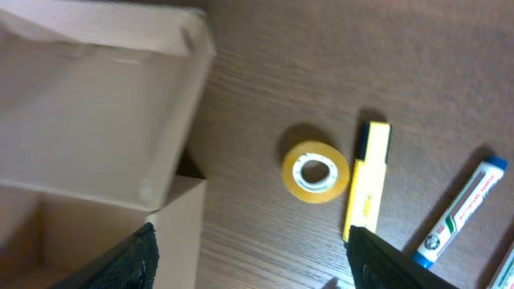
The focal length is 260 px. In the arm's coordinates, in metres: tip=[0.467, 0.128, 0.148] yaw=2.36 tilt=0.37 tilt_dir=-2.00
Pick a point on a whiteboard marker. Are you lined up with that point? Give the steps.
Whiteboard marker: pixel (487, 173)
Going straight down, the gripper lands at: (277, 166)
Offset right in the image ≈ 0.171 m
Offset up in the image ≈ 0.001 m
Image right, in the arm's axes = (cos(yaw), sin(yaw)) = (cos(2.36), sin(2.36)) = (-0.710, 0.704)
Image up, in the arm's axes = (-sin(yaw), cos(yaw)) = (-0.704, -0.710)
Move = offset right × image right + offset up × image up = 0.171 × (-0.710, 0.704) + 0.001 × (-0.704, -0.710) = (-0.122, 0.120) m
Target = tip + move = (0.467, 0.128) + (-0.122, 0.120) = (0.345, 0.248) m
Length of the move = √((-0.122)² + 0.120²) = 0.171 m
Lined up (within 0.02 m)? 0.171 ≥ 0.02, so no
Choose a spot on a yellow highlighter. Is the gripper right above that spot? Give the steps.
Yellow highlighter: pixel (368, 179)
Going straight down, the gripper lands at: (277, 166)
Offset right in the image ≈ 0.078 m
Offset up in the image ≈ -0.007 m
Image right, in the arm's axes = (cos(yaw), sin(yaw)) = (cos(2.36), sin(2.36)) = (-0.710, 0.704)
Image up, in the arm's axes = (-sin(yaw), cos(yaw)) = (-0.704, -0.710)
Move = offset right × image right + offset up × image up = 0.078 × (-0.710, 0.704) + (-0.007) × (-0.704, -0.710) = (-0.050, 0.060) m
Target = tip + move = (0.467, 0.128) + (-0.050, 0.060) = (0.417, 0.188) m
Length of the move = √((-0.050)² + 0.060²) = 0.078 m
Lined up (within 0.02 m)? 0.078 ≥ 0.02, so no
